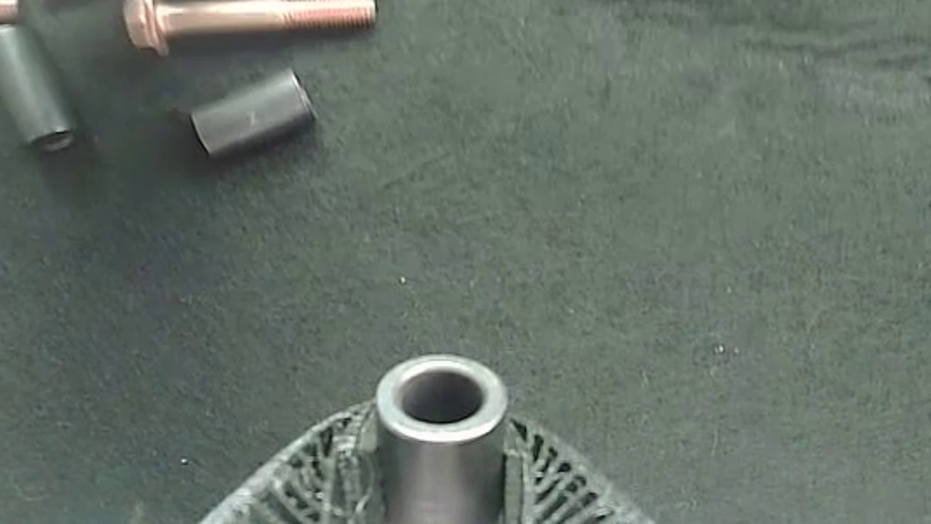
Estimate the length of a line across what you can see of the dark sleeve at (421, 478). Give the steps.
True size ~ 2.0 cm
Opposite edges: (377, 478), (504, 478)
Size in pixels = 504 - 377 = 127 px
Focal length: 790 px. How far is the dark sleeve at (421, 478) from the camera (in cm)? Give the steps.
Depth = focal length * true size / size in pixels = 790 * 2.0 / 127 = 12.4 cm
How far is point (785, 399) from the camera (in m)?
0.268
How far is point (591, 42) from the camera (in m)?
0.265
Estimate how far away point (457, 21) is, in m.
0.262
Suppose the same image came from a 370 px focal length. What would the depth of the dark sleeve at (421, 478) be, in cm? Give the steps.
Depth = focal length * true size / size in pixels = 370 * 2.0 / 127 = 5.8 cm
